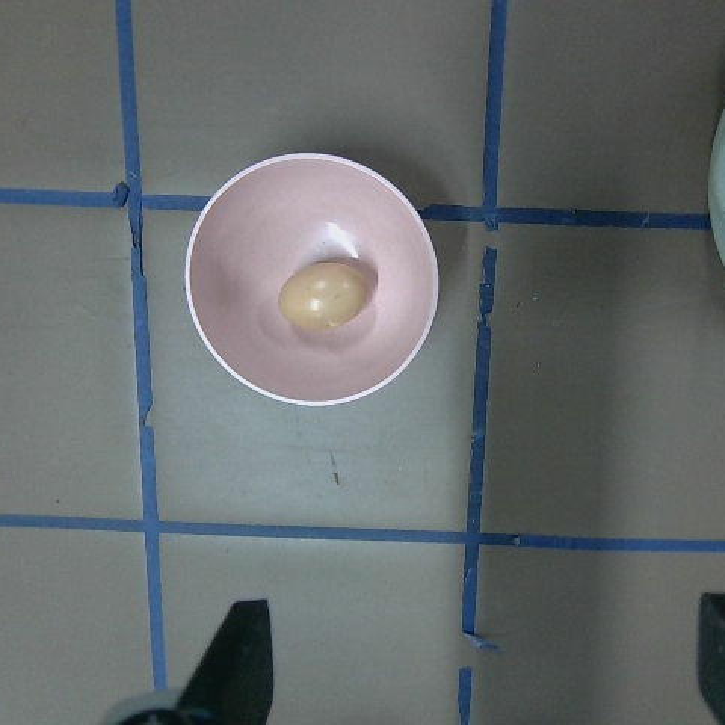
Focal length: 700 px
- aligned with the egg within 0.051m? Reply YES or NO.
= NO
- whats the distance gripper tips -> the pink bowl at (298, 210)
In metres, please. Digits only.
= 0.326
- How far does the TCP still need to travel forward to reach the level of the egg, in metres? Digits only.
= 0.267
